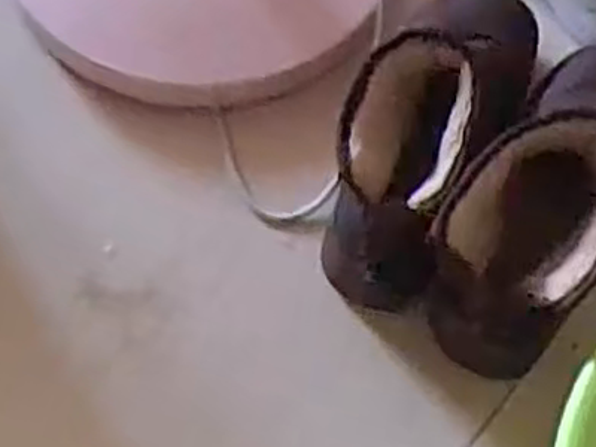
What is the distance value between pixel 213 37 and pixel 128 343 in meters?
0.253

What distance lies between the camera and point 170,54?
2.638ft

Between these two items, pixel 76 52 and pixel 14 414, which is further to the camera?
pixel 14 414

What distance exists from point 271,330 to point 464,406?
143 mm

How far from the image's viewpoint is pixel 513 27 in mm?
781

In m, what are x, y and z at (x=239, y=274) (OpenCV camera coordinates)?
(-0.042, 0.037, 0.744)

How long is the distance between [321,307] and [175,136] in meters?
0.174

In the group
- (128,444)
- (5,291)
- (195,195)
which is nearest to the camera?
(128,444)

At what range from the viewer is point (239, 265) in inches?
29.37

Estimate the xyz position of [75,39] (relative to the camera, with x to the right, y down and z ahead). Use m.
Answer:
(-0.176, -0.145, 0.809)

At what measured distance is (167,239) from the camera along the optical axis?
75.0 centimetres

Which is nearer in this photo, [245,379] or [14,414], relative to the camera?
[245,379]

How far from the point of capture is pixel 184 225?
75.5 centimetres

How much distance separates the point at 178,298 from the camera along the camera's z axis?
73.3 centimetres

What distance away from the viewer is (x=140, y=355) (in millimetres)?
712

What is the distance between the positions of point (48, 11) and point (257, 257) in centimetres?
26.7

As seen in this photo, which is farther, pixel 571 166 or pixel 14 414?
pixel 14 414

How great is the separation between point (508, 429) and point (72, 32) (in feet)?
1.467

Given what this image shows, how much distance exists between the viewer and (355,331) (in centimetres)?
73.0

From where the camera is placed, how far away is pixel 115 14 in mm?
820

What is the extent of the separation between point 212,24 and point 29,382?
0.389 m

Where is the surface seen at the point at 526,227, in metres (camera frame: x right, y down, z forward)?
(0.159, 0.002, 0.717)

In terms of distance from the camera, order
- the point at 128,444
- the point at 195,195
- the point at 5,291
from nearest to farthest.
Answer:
the point at 128,444 → the point at 195,195 → the point at 5,291
